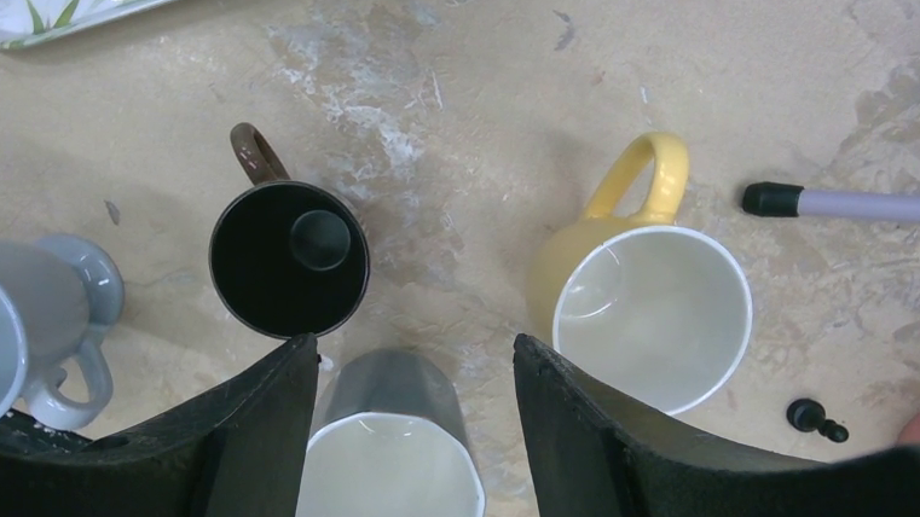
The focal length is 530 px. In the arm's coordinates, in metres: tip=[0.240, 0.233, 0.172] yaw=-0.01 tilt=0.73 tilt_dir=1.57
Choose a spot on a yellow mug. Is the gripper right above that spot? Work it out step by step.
Yellow mug: pixel (648, 313)
Where the gripper would land: (415, 304)
Offset right in the image ≈ 0.120 m
Offset up in the image ≈ 0.001 m
Image right, in the arm's axes = (cos(yaw), sin(yaw)) = (cos(-0.01), sin(-0.01)) = (1.000, -0.010)
Image up, in the arm's axes = (-sin(yaw), cos(yaw)) = (0.010, 1.000)
Move = offset right · image right + offset up · image up = 0.120 · (1.000, -0.010) + 0.001 · (0.010, 1.000) = (0.120, 0.000) m
New position = tip + move = (0.240, 0.233) + (0.120, 0.000) = (0.360, 0.233) m
Distance to move = √(0.120² + 0.000²) = 0.120 m
Lined up (within 0.02 m)? 0.120 ≥ 0.02, so no
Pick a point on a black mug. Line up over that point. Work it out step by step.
Black mug: pixel (287, 259)
Where the gripper would land: (415, 304)
Offset right in the image ≈ -0.070 m
Offset up in the image ≈ 0.027 m
Image right, in the arm's axes = (cos(yaw), sin(yaw)) = (cos(-0.01), sin(-0.01)) = (1.000, -0.010)
Image up, in the arm's axes = (-sin(yaw), cos(yaw)) = (0.010, 1.000)
Move = offset right · image right + offset up · image up = -0.070 · (1.000, -0.010) + 0.027 · (0.010, 1.000) = (-0.070, 0.028) m
New position = tip + move = (0.240, 0.233) + (-0.070, 0.028) = (0.170, 0.261) m
Distance to move = √((-0.070)² + 0.028²) = 0.075 m
Already lined up (within 0.02 m)? 0.075 ≥ 0.02, so no
